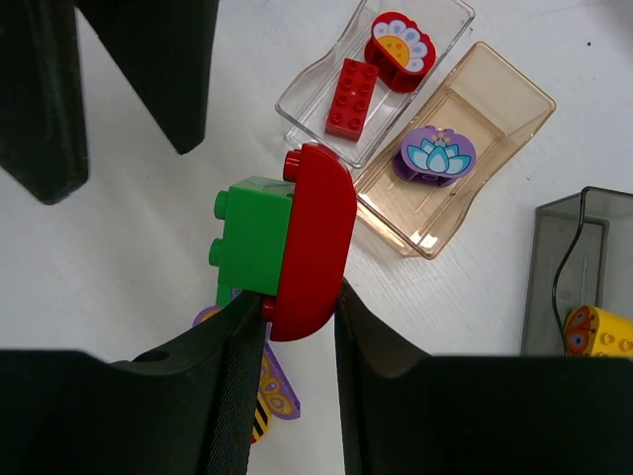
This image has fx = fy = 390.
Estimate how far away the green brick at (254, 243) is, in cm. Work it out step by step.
Actual span ≈ 1.9 cm
Endpoints: (223, 238), (284, 248)
Span in pixels = √((284 - 223)² + (248 - 238)²) = 62 px
Distance from the camera = focal length · actual span / span in pixels = 390 · 1.9 / 62 = 12.0 cm
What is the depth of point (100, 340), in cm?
32.4
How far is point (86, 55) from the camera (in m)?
0.345
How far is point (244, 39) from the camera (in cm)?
35.4
